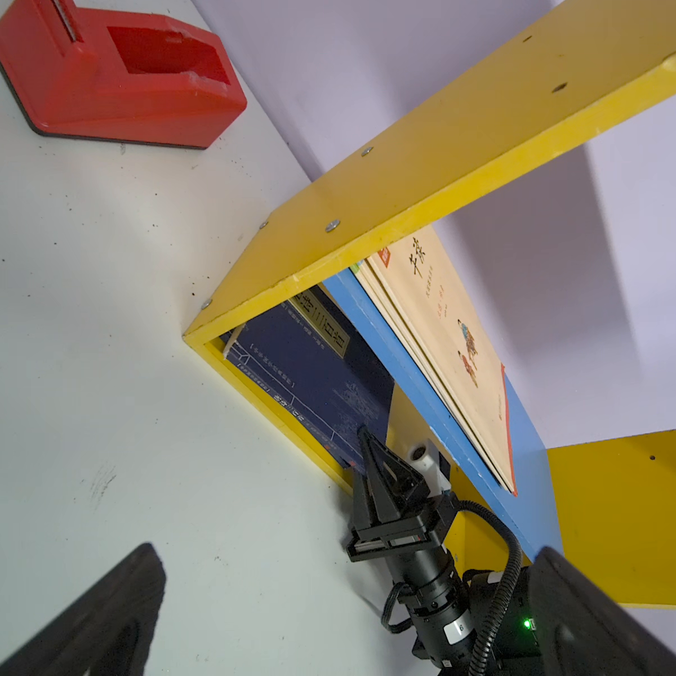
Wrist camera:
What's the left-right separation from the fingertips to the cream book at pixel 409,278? 1.8 inches right
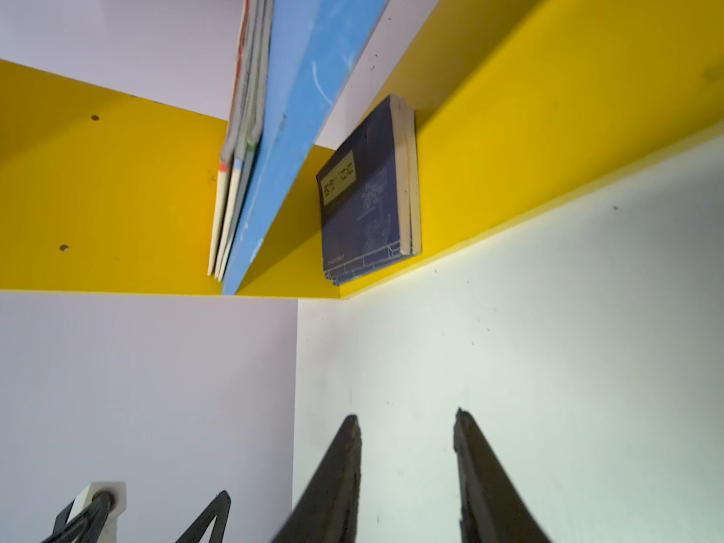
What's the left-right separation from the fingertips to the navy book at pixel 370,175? 1.4 inches left
